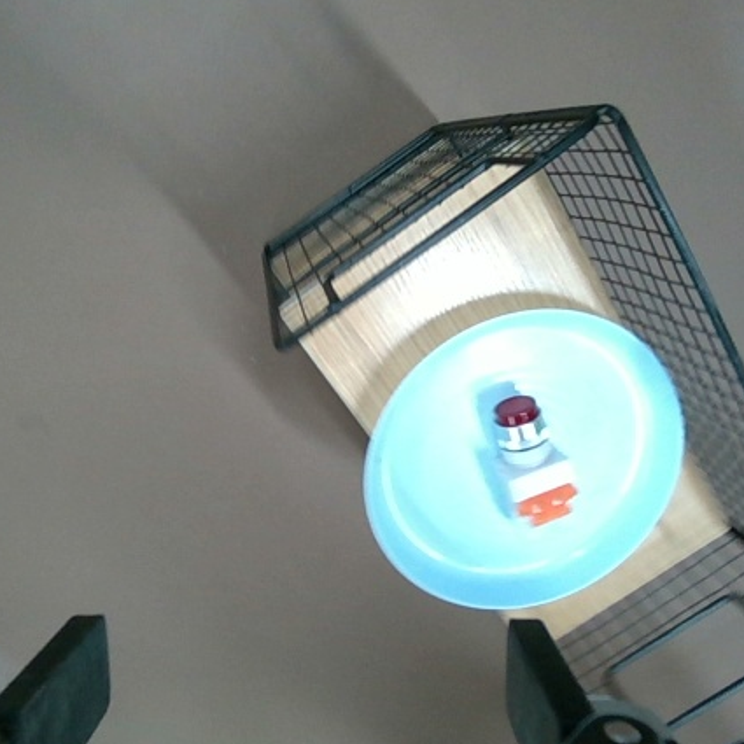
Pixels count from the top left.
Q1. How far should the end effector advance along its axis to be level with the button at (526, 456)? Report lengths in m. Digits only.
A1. 0.207

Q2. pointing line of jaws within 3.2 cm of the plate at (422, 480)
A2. No

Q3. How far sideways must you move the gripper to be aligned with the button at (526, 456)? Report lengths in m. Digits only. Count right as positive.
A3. 0.105

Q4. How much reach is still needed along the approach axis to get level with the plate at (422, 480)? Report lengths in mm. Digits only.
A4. 231

